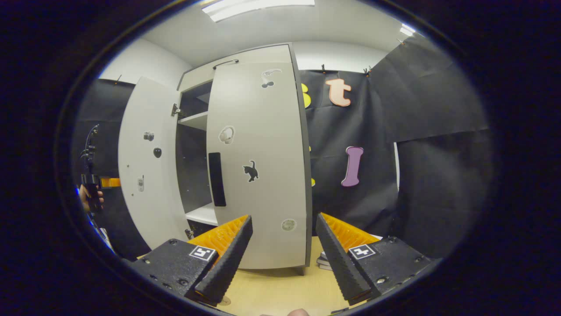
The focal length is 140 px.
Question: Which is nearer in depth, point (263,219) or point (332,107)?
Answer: point (263,219)

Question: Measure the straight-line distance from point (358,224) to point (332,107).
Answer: 1.083 metres

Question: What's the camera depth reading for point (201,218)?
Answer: 0.449 metres

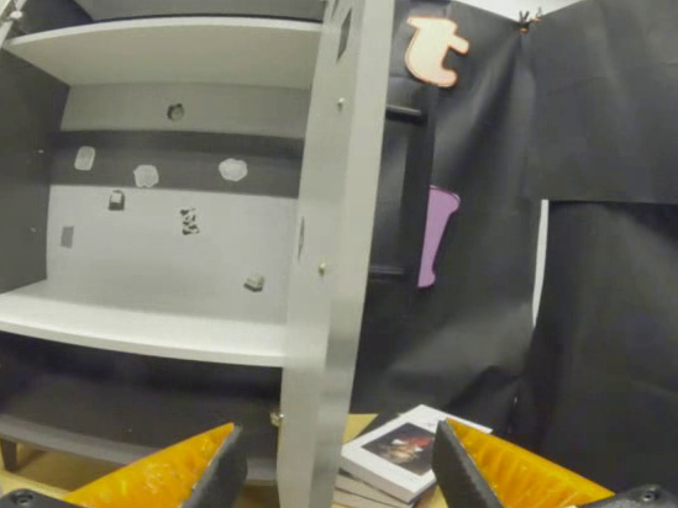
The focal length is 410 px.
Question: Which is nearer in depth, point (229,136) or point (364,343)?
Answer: point (229,136)

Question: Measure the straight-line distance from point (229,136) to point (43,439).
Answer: 0.629 metres

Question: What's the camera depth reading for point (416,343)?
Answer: 1.145 metres

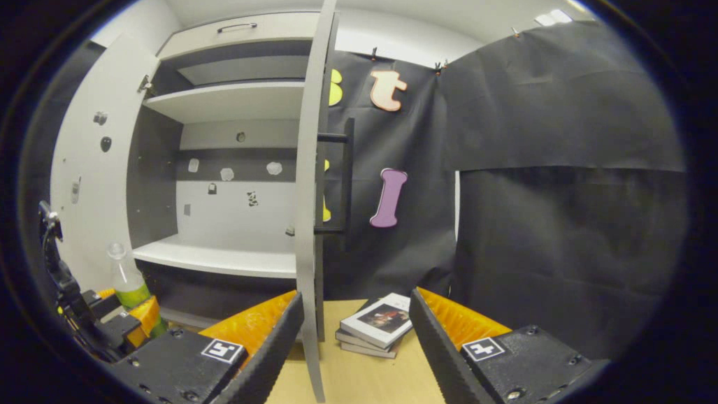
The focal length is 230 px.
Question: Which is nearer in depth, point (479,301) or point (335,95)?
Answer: point (479,301)

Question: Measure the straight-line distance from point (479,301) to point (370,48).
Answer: 1.626 metres

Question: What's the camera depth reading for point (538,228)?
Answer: 0.594 metres

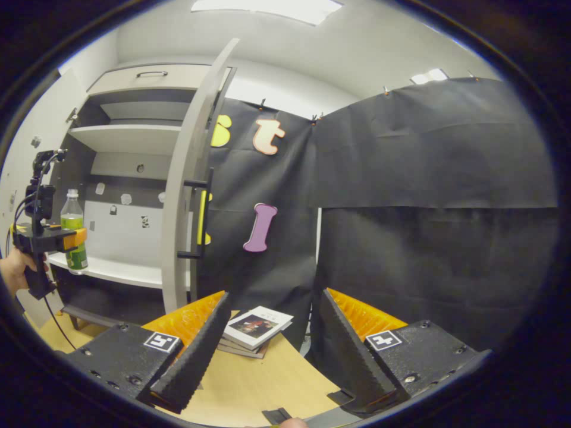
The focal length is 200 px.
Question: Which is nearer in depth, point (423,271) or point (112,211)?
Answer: point (112,211)

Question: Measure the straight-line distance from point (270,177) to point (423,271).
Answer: 0.972 metres

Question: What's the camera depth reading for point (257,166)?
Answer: 1.084 metres

